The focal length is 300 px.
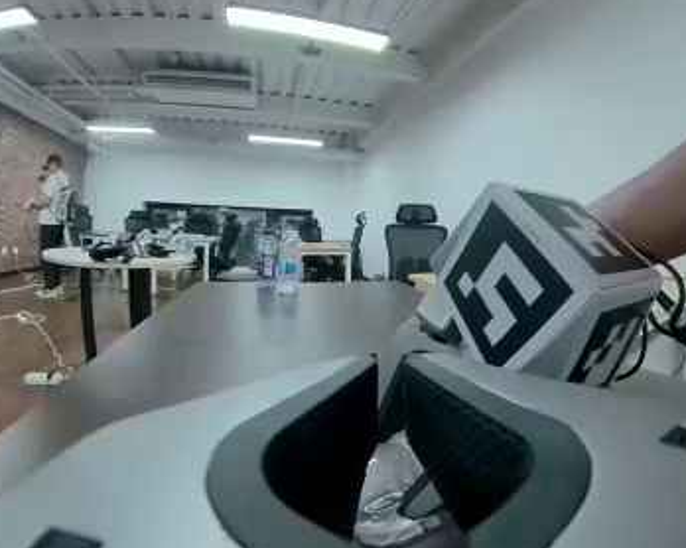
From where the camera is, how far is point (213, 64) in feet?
10.029

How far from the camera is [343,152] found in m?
4.661

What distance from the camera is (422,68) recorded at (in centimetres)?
274.6

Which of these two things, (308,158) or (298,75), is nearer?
(298,75)

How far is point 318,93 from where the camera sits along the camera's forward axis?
391.2 cm

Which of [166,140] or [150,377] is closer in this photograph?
[150,377]

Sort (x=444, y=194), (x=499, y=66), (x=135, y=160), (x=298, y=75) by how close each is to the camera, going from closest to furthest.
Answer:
(x=499, y=66) → (x=444, y=194) → (x=298, y=75) → (x=135, y=160)

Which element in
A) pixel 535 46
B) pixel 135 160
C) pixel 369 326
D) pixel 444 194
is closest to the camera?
pixel 369 326

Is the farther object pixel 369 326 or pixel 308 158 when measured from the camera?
pixel 308 158

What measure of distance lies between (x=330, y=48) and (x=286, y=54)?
1.541 feet

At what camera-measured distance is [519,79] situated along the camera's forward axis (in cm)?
165.7

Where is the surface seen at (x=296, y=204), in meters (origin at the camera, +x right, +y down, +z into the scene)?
(-0.813, -1.175, 5.007)

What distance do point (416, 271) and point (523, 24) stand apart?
2.157 meters

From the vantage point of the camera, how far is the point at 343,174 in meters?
5.003

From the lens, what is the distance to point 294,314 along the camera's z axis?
804mm

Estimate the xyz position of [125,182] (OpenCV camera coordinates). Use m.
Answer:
(-3.716, -1.341, 4.389)

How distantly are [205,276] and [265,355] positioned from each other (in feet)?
12.986

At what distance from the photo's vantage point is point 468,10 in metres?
1.844

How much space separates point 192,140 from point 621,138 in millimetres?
5426

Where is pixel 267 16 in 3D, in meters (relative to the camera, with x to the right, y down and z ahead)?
(-0.592, -1.693, 1.538)

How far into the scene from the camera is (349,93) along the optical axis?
3.867m

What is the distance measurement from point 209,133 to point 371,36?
3583 millimetres

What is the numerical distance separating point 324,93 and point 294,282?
12.947 ft
